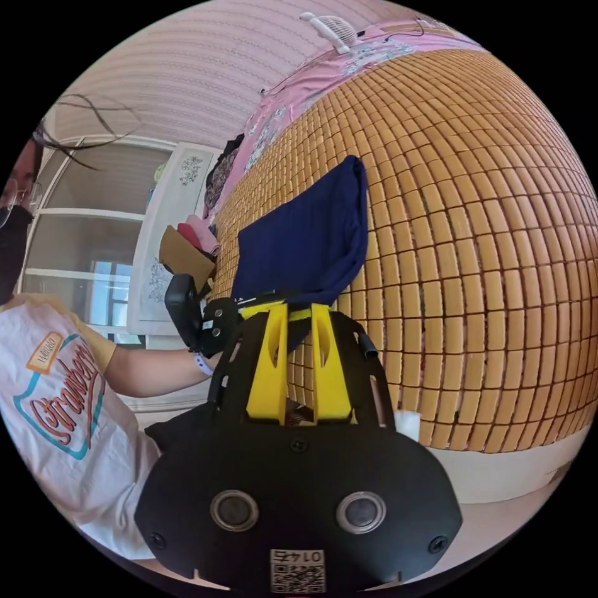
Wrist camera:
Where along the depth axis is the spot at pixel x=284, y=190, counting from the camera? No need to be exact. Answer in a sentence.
The distance from the camera to the spot at pixel x=284, y=190 comes out to 395 mm.
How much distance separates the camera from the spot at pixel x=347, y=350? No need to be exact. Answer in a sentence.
The estimated depth of the spot at pixel x=347, y=350 from the camera is 80 mm.
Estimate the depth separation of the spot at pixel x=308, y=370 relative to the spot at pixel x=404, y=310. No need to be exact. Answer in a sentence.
Along the optical axis, the spot at pixel x=308, y=370 is offset behind the spot at pixel x=404, y=310 by 100 mm.
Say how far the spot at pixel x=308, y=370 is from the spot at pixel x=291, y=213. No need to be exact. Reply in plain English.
Straight-line distance, the spot at pixel x=308, y=370 to the spot at pixel x=291, y=213: 300 mm.
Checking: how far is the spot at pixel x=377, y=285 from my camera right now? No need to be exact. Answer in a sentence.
From the look of it, the spot at pixel x=377, y=285 is 205 mm from the camera.
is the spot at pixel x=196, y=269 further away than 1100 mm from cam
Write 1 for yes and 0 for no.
0
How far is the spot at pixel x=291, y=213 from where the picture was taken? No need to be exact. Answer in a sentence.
Along the camera's viewing axis, the spot at pixel x=291, y=213 is 336 mm out.
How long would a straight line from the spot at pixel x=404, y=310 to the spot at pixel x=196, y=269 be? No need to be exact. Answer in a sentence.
Taking depth into account, the spot at pixel x=404, y=310 and the spot at pixel x=196, y=269 are 784 mm apart.
